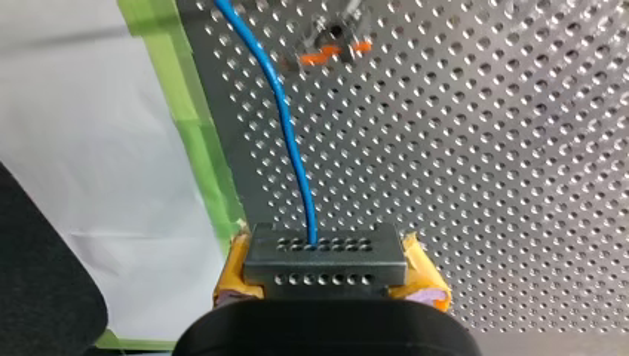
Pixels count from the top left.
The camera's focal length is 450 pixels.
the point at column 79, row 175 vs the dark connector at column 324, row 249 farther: the point at column 79, row 175
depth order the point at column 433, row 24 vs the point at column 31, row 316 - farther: the point at column 31, row 316
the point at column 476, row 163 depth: 392 millimeters
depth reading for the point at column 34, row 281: 603 millimeters
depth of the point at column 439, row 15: 329 millimeters
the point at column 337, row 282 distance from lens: 114 millimeters
